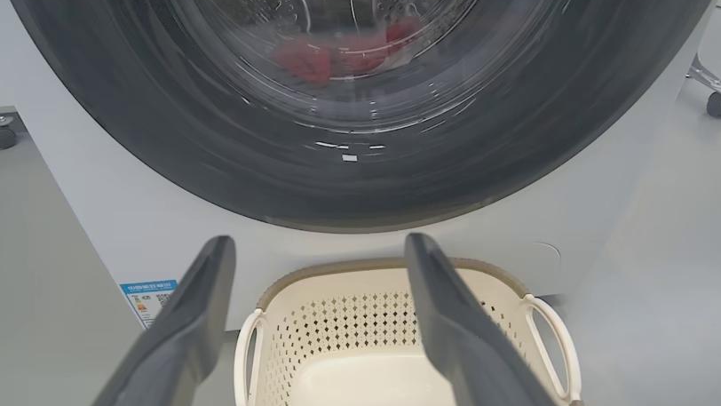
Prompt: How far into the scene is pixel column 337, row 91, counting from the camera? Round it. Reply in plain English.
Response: Roughly 15 inches from the viewpoint.

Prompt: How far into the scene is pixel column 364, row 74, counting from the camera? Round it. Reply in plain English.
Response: Roughly 15 inches from the viewpoint.

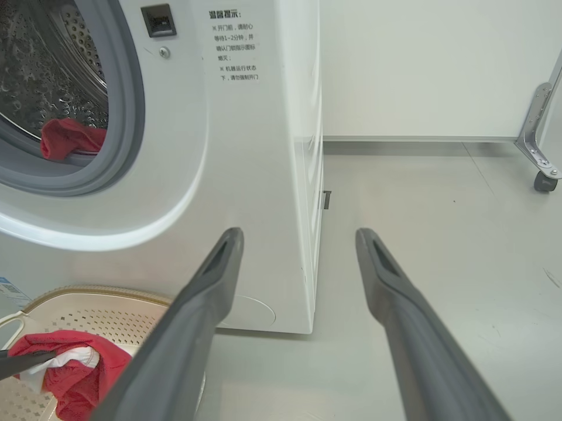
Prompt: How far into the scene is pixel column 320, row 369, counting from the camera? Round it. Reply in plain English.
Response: Roughly 17 inches from the viewpoint.

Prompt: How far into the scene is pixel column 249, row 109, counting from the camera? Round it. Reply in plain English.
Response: Roughly 9 inches from the viewpoint.

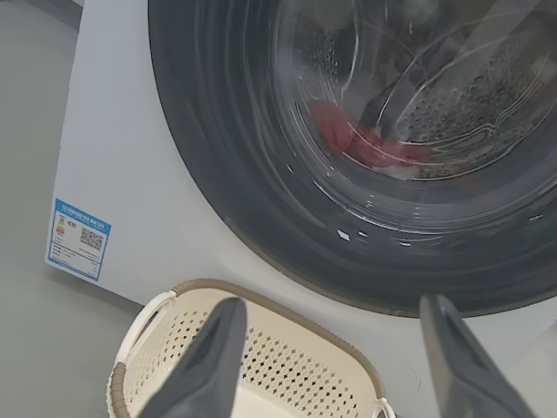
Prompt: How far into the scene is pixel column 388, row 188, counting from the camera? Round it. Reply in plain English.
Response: Roughly 18 inches from the viewpoint.

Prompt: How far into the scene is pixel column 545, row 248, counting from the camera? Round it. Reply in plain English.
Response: Roughly 15 inches from the viewpoint.

